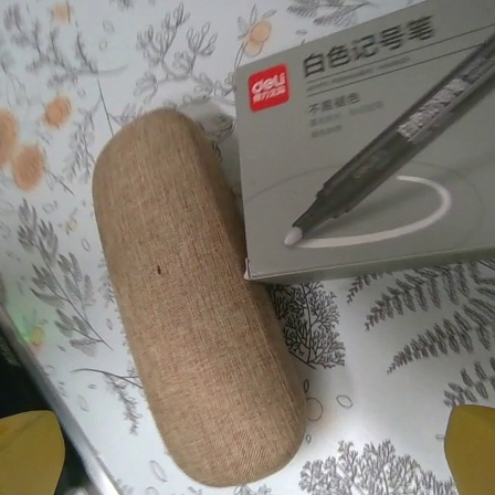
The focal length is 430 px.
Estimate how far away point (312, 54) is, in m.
0.155
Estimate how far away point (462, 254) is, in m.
0.137
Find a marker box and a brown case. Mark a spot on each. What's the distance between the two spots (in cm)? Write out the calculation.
Marker box: pixel (422, 143), depth ≈ 13.5 cm
Brown case: pixel (190, 298), depth ≈ 16.1 cm
Difference across the image ≈ 9.2 cm
Depth difference = 16.1 − 13.5 = 2.6 cm
Distance = √(difference across the image² + depth difference²) = √(9.2² + 2.6²) = 9.6 cm
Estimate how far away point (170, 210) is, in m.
0.170
